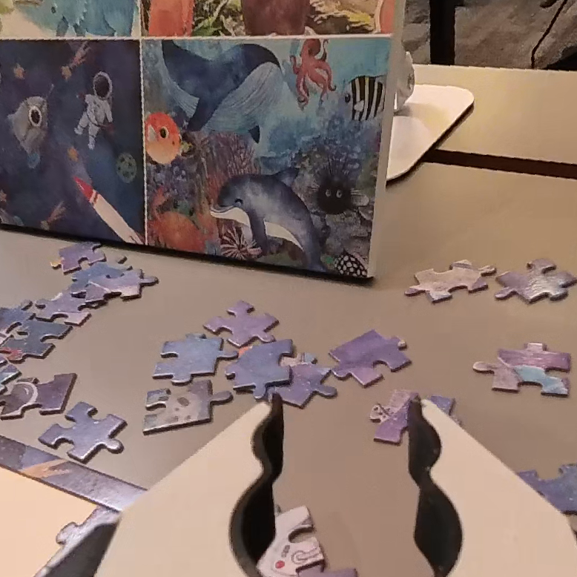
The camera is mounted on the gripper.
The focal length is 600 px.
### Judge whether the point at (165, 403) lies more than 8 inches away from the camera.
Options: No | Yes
Yes

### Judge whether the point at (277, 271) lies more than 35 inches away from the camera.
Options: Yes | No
No

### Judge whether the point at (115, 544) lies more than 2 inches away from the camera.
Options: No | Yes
Yes

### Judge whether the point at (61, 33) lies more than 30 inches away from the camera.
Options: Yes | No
No

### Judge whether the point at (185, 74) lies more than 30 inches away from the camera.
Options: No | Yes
No

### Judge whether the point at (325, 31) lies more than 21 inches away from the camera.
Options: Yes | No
No

